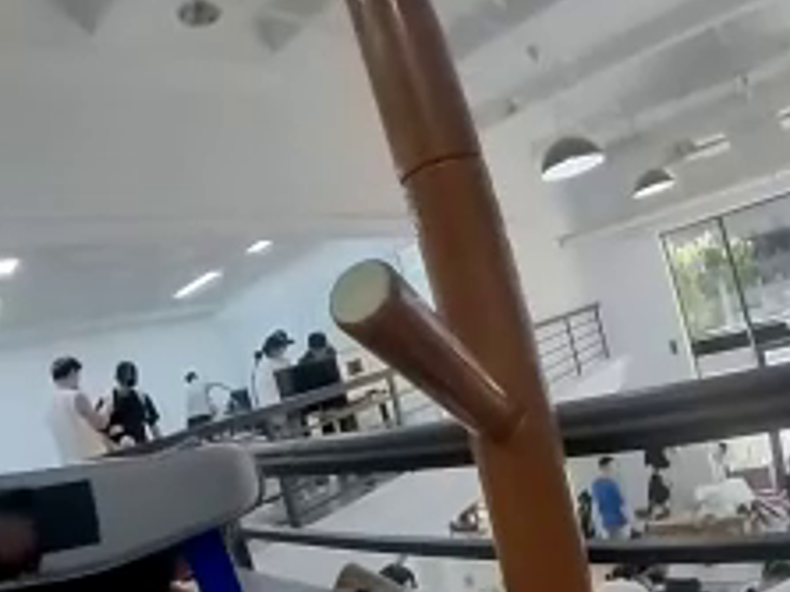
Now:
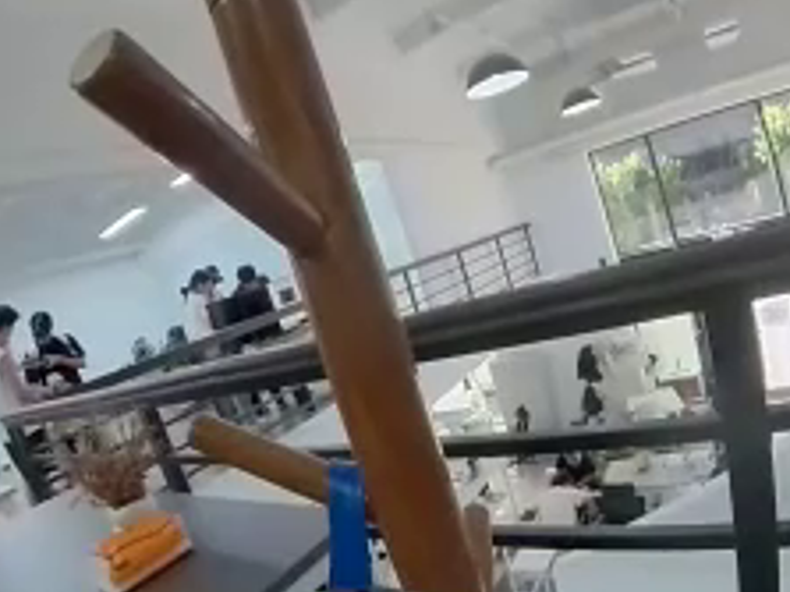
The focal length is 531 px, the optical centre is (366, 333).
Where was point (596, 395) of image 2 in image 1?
[663, 483]
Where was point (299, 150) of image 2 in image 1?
[489, 336]
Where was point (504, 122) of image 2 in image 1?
[578, 203]
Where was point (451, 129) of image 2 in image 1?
[524, 208]
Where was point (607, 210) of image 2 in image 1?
[678, 291]
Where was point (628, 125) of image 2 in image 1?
[701, 207]
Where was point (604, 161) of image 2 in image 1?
[675, 241]
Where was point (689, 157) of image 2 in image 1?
[761, 238]
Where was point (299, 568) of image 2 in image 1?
out of view
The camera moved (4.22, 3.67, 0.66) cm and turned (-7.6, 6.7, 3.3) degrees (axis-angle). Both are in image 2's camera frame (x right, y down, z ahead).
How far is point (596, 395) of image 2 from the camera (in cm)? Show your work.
Same point in image 1: (663, 483)
Lens distortion: too large to triangulate
Depth ≈ 712.7 cm
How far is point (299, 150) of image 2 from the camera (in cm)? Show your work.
Same point in image 1: (489, 336)
Lens distortion: small
Corrected for the turn = (489, 336) rotated by (7.6, -6.7, -3.3) degrees = (424, 261)
Shift in x = 424 - 299 = 125 px
Pixels from centre = 424 - 366 = 58 px
Depth = (focal length · move right - pixels from centre · move ahead) / shift = (531 · 4.22 - 58 · 0.66) / 125 = (2240.82 - 38.28) / 125 = 2202.54 / 125 = 17.6 cm
